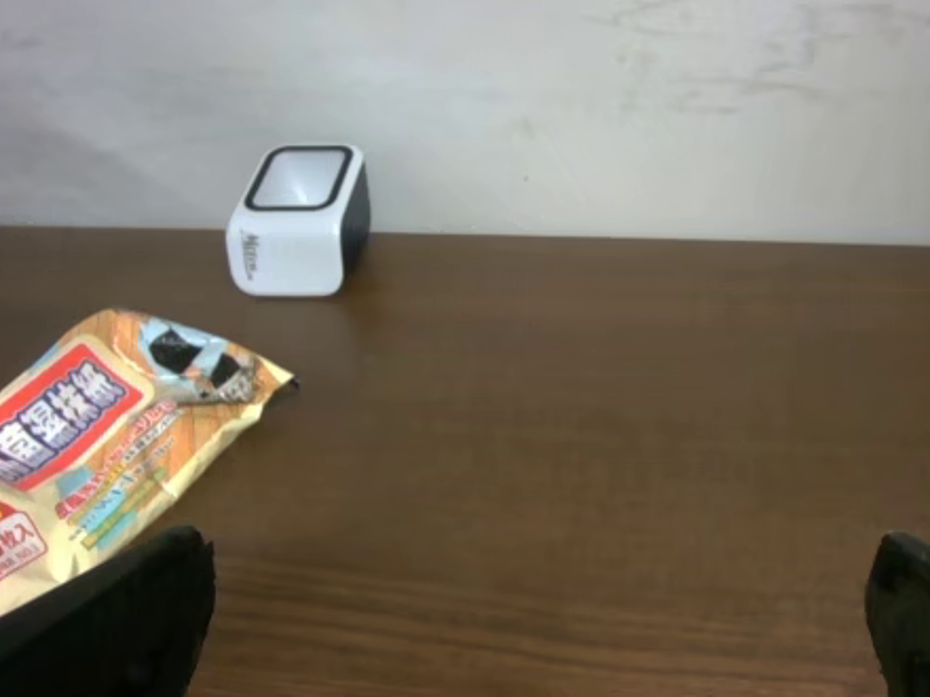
- How far must the jaws travel forward to reach the level of the yellow snack bag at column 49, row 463 (m)? Tell me briefly.
- I'd say 0.183 metres.
- Say whether the yellow snack bag is left of the gripper. (Y/N)
- Y.
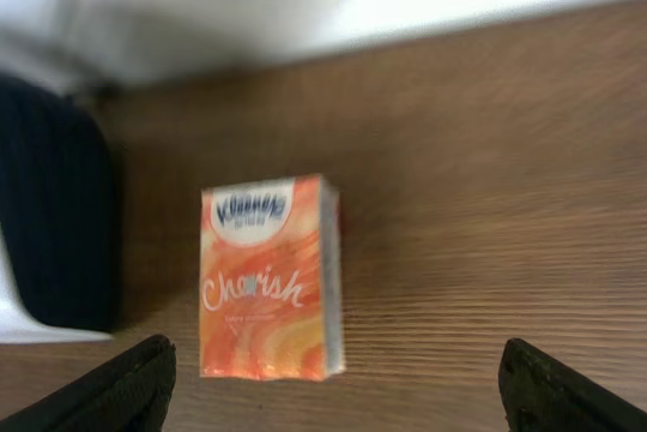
- How far must the jaws travel forward to reach the level of the small orange tissue pack at column 270, row 279 (m)? Tell me briefly.
- I'd say 0.042 metres.
- Say whether the small orange tissue pack at column 270, row 279 is left of the gripper. (Y/N)
- Y.
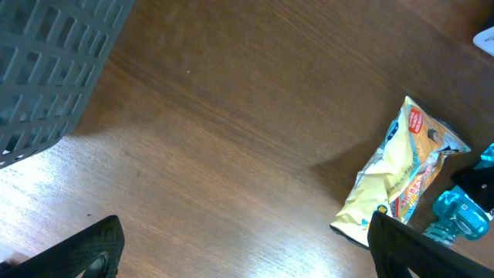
- How far must the jaws travel forward to reach the level of the snack bag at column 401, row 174 (m)? Tell me briefly.
- I'd say 0.197 metres.
- Say whether the snack bag is left of the gripper. (Y/N)
- N.
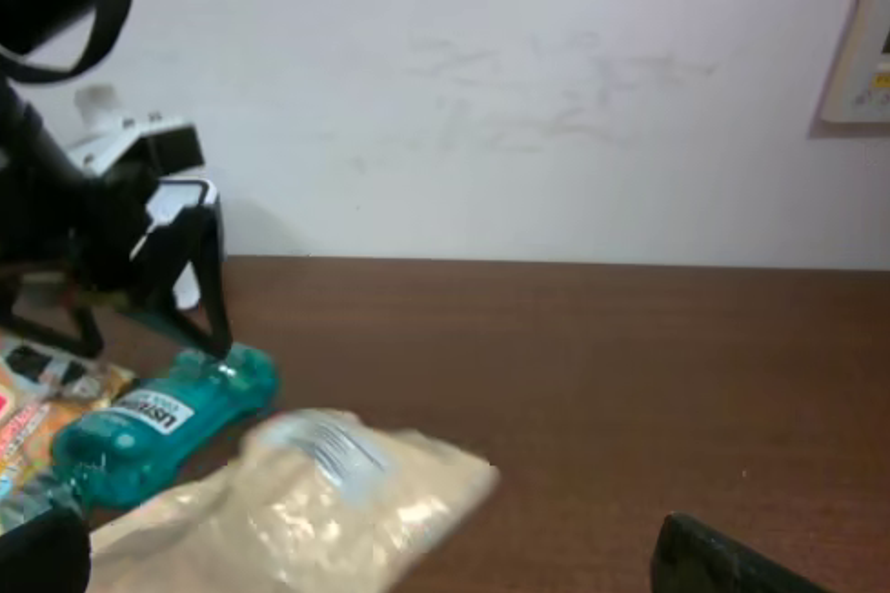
- How far must the jaws travel forward to reach the level of the pouch at column 283, row 510 (m)? Tell me briefly.
- I'd say 0.143 metres.
- Say whether the pouch at column 283, row 510 is left of the gripper. (Y/N)
- Y.
